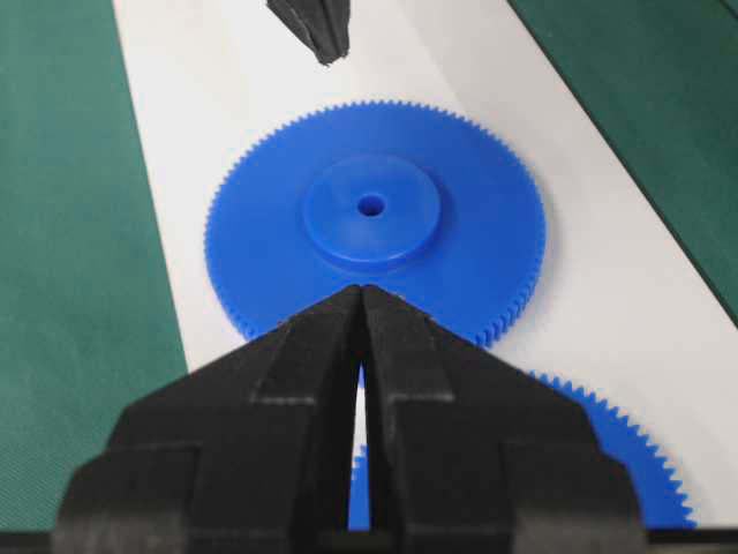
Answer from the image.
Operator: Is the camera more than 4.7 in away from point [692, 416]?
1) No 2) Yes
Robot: 2
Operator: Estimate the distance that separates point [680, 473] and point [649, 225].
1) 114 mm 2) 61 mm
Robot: 1
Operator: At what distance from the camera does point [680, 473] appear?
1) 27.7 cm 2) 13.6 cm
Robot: 1
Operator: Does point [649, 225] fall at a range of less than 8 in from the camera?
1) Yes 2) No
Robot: 2
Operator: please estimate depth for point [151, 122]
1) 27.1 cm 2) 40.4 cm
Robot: 2
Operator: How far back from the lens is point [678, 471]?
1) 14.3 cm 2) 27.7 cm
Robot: 2
